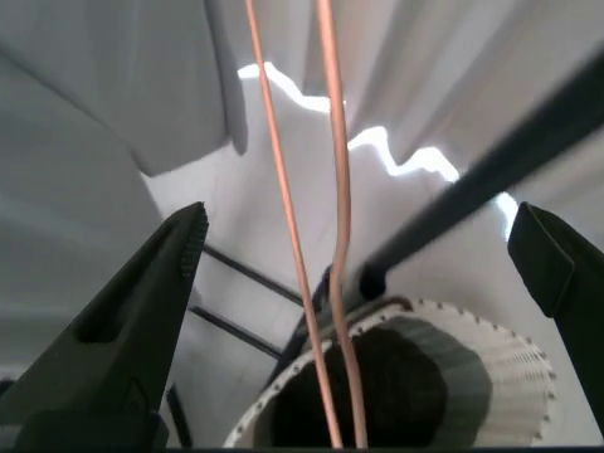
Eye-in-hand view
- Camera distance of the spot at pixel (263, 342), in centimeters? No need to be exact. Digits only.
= 103
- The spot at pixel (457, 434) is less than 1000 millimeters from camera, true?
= yes
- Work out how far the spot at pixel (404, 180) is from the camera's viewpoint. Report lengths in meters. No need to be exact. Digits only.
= 1.19
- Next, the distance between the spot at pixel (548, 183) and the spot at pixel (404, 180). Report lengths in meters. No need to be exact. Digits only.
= 0.38
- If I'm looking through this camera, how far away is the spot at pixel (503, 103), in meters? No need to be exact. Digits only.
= 0.86
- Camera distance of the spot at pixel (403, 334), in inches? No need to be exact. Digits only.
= 35
